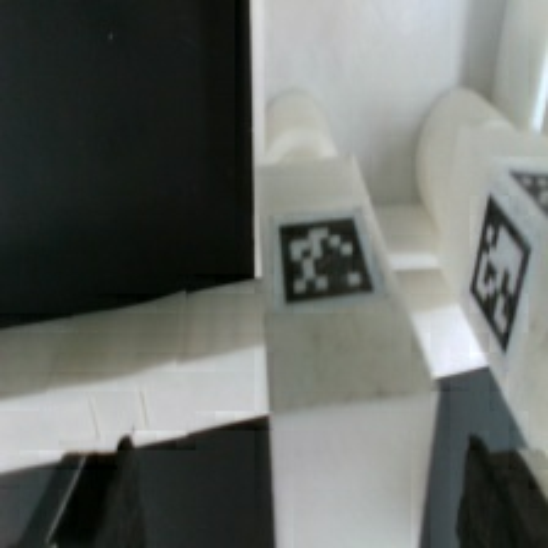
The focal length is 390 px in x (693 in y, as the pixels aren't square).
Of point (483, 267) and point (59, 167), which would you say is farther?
point (59, 167)

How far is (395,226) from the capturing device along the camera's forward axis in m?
0.167

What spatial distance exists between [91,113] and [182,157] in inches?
1.39

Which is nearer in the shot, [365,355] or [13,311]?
[365,355]

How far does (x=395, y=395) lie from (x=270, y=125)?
0.088 metres

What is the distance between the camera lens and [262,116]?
0.462 ft

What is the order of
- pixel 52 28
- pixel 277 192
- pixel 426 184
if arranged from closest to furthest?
pixel 277 192
pixel 52 28
pixel 426 184

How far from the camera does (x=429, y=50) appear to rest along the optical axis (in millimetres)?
155

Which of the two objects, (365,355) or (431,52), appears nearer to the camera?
(365,355)

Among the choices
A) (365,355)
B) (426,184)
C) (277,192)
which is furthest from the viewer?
(426,184)

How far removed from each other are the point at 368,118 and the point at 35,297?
0.152 m

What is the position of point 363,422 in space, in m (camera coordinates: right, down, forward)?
(0.016, 0.016, 0.072)

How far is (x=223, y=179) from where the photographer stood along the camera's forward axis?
163 mm

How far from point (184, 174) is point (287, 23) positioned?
0.054 m

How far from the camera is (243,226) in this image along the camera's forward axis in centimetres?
17.0

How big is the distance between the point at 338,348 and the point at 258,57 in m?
0.082

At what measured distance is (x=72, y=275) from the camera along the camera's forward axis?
171mm

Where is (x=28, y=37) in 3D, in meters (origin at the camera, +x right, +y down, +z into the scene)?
(-0.092, -0.048, 0.143)

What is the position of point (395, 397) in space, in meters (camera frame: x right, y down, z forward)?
(0.022, 0.013, 0.071)

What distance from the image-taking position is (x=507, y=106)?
6.37 inches

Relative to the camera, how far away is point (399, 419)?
0.239ft

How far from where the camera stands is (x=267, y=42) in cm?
14.9

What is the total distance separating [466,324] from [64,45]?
0.168m
